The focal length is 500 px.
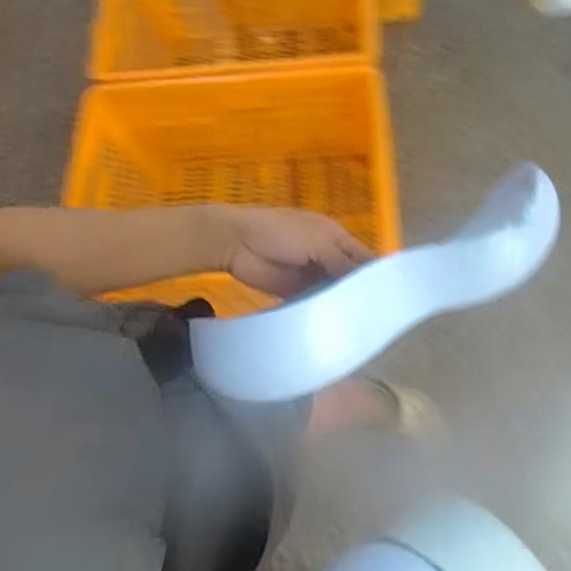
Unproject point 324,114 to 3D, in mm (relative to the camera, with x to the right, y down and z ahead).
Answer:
(103, -446, 1231)

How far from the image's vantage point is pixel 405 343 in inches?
49.81

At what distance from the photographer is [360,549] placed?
328 millimetres

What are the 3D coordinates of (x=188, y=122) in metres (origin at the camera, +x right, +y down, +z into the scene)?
(-0.242, -0.427, 1.273)

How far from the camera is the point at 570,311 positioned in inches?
50.65

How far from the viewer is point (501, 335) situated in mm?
1257

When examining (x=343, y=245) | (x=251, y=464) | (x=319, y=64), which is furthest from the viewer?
(x=319, y=64)

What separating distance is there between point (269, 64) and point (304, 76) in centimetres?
8.3

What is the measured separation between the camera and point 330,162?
1.398 m

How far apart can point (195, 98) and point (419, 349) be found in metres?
0.826

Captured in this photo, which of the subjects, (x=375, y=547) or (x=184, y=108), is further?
(x=184, y=108)

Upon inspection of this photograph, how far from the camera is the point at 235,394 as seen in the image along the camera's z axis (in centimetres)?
32.3

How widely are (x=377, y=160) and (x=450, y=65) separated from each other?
15.83 inches

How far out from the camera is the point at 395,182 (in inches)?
55.22

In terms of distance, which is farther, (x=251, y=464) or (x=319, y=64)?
(x=319, y=64)

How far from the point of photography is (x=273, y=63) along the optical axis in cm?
108.0

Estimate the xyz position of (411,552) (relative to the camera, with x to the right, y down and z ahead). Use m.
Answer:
(0.075, 0.145, 0.314)

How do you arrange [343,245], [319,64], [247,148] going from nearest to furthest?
[343,245] < [319,64] < [247,148]

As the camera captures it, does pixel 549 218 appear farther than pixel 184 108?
No

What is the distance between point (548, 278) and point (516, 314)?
142 millimetres

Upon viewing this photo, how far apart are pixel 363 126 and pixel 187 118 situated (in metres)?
0.451

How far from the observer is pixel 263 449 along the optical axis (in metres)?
0.460

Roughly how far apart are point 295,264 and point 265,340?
0.314ft
